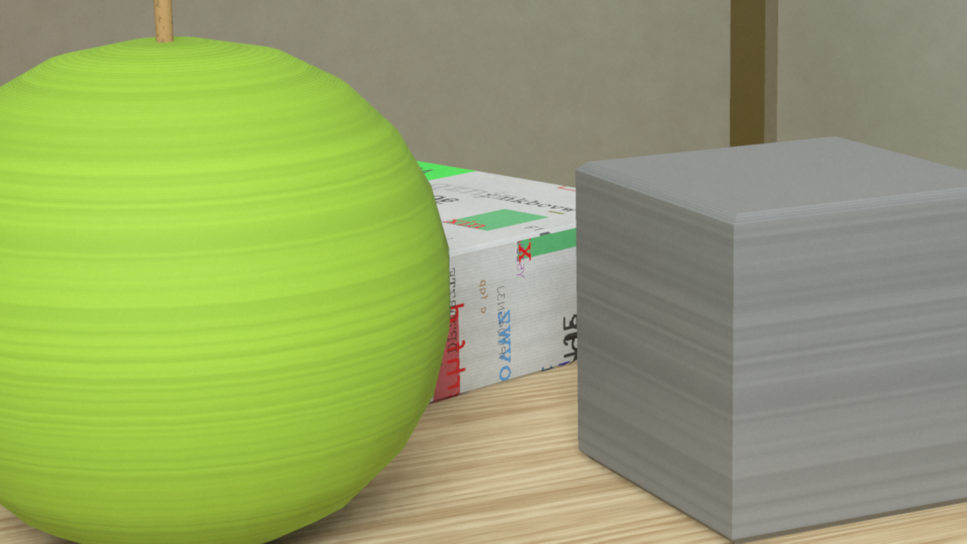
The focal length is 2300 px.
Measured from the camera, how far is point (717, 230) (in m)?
0.325

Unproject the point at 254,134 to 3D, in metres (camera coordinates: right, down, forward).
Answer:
(-0.030, -0.018, 0.305)

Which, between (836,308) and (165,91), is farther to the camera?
(836,308)

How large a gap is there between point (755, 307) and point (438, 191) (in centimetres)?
14.3

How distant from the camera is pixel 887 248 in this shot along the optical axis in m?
0.332

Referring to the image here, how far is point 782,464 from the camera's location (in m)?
0.332

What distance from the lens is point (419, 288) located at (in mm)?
316

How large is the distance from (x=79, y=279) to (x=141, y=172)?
0.016 meters

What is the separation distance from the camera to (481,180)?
18.45 inches

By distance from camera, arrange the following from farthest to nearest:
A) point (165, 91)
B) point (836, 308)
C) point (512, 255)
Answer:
1. point (512, 255)
2. point (836, 308)
3. point (165, 91)

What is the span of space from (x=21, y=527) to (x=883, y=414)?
0.130m

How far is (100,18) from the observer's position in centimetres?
447.8

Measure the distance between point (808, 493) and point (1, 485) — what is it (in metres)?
0.115

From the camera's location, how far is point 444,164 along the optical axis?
4328 mm

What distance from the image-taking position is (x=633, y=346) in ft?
1.157

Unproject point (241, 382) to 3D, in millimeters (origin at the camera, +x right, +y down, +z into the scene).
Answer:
(-31, 14, 298)

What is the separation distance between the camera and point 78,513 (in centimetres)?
30.9

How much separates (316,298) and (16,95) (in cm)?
5.2

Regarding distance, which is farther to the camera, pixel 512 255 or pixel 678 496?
pixel 512 255

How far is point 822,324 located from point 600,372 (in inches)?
1.81

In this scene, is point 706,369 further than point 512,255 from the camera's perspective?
No

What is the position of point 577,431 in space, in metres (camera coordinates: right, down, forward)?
(0.016, 0.027, 0.389)

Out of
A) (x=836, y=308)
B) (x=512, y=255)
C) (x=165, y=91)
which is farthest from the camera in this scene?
(x=512, y=255)
